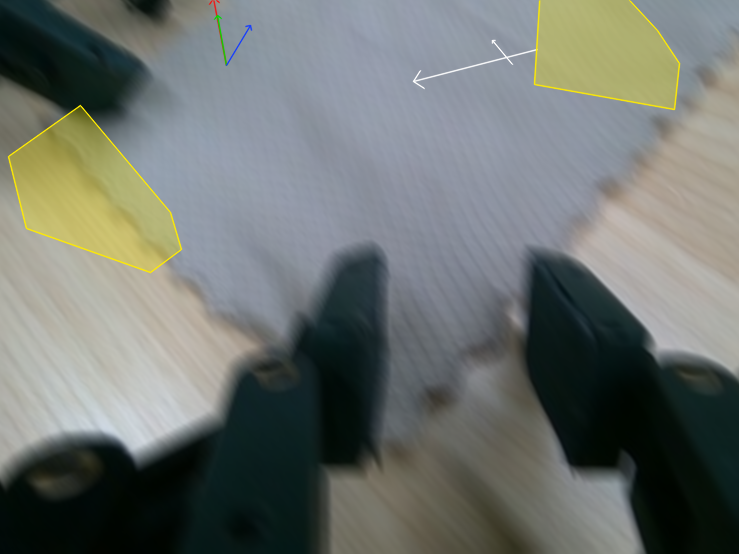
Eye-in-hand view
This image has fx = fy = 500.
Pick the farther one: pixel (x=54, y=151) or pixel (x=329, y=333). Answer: It's pixel (x=54, y=151).
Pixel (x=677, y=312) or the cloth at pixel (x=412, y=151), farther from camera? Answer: The cloth at pixel (x=412, y=151) sits farther back.
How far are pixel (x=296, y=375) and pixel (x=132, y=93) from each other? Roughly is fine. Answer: It's about 12 cm.
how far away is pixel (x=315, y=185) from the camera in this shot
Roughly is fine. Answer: Around 13 cm.
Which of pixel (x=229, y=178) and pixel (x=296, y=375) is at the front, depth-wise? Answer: Pretty sure it's pixel (x=296, y=375).
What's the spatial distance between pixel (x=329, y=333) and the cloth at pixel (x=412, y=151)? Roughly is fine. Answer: Close to 8 cm.
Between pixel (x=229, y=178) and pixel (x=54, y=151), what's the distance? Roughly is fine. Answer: I'd say 5 cm.
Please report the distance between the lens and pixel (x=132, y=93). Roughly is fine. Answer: Roughly 15 cm from the viewpoint.
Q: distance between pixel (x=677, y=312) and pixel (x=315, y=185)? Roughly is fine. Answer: About 9 cm apart.
